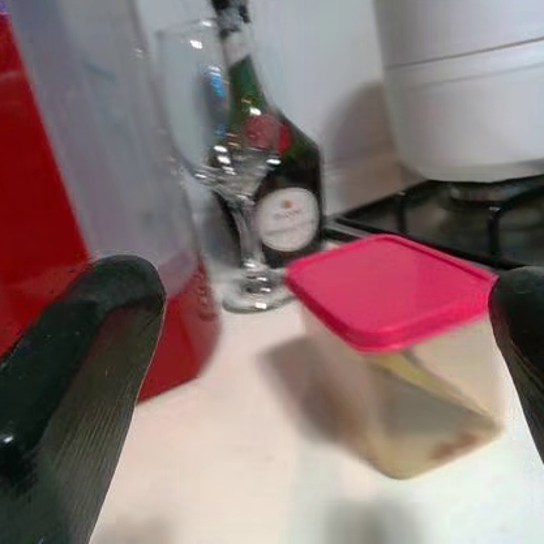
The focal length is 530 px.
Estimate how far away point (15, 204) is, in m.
0.246
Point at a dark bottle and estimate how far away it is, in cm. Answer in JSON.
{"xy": [290, 192], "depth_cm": 42.4}
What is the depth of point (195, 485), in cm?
22.1
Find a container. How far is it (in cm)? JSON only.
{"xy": [394, 308], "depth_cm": 19.2}
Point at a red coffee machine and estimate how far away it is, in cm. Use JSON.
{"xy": [20, 162], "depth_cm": 24.3}
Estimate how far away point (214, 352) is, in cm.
33.1
